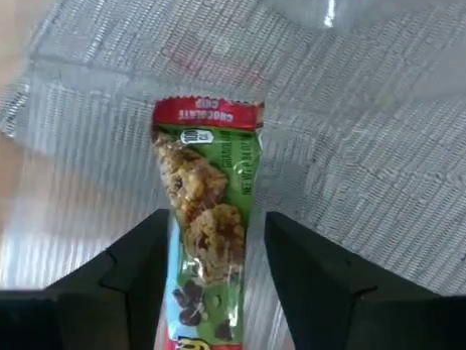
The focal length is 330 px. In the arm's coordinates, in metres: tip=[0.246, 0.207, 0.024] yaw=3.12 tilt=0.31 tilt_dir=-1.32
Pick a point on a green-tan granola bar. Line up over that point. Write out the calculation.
Green-tan granola bar: pixel (206, 190)
Where the gripper would land: (223, 228)
Error right in the picture ≈ -0.004 m
Error up in the picture ≈ 0.014 m
Picture right, in the arm's axes = (cos(yaw), sin(yaw)) = (cos(3.12), sin(3.12)) = (-1.000, 0.022)
Picture up, in the arm's axes = (-sin(yaw), cos(yaw)) = (-0.022, -1.000)
Move = error right * picture right + error up * picture up = -0.004 * (-1.000, 0.022) + 0.014 * (-0.022, -1.000) = (0.004, -0.014) m
Goal = tip + move = (0.246, 0.207) + (0.004, -0.014) = (0.250, 0.193) m
Length of the move = sqrt(0.004^2 + (-0.014)^2) = 0.015 m
Lined up already (within 0.02 m)? 0.015 < 0.02, so yes
